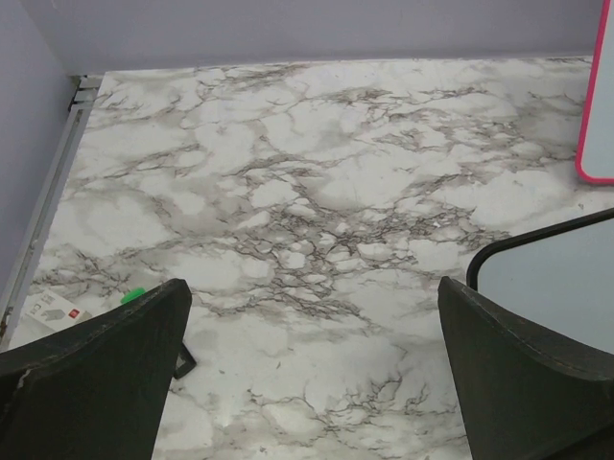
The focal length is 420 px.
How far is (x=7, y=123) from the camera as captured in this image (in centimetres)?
53.7

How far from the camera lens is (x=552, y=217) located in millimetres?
482

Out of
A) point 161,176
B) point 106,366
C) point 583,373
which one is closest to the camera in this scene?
point 583,373

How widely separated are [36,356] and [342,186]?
45.7 centimetres

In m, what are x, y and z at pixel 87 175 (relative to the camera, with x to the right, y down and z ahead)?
(-0.280, -0.069, 0.548)

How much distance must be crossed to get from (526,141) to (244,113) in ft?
1.290

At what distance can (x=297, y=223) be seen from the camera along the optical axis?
19.50 inches

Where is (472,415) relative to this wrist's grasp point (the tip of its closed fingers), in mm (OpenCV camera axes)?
(44, 31, -38)

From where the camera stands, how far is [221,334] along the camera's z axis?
429mm

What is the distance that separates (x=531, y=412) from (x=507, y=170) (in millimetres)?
508

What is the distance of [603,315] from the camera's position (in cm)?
29.2

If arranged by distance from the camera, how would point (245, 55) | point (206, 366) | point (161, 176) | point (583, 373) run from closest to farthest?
point (583, 373), point (206, 366), point (161, 176), point (245, 55)

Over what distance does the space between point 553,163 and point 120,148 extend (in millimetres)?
576

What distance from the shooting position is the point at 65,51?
2.112 ft

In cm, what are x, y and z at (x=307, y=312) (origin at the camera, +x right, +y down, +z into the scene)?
(0.1, 8.7, 43.6)

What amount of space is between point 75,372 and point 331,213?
1.398 feet

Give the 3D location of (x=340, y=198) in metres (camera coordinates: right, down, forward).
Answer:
(0.042, -0.038, 0.512)

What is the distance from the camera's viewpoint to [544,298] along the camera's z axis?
0.274 m

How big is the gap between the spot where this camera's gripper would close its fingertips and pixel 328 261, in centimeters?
31.9

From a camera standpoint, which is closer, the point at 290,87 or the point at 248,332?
the point at 248,332

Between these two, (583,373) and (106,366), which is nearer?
(583,373)

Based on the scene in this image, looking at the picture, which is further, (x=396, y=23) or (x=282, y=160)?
(x=396, y=23)

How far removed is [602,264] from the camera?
0.889ft

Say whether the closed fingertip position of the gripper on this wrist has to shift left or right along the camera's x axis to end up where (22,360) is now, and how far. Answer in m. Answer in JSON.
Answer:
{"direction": "left", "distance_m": 0.055}

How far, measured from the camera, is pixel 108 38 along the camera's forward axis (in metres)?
0.630

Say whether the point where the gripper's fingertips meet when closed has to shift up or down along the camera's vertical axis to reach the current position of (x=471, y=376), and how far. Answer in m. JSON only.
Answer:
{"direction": "down", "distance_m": 0.020}

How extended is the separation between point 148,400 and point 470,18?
677mm
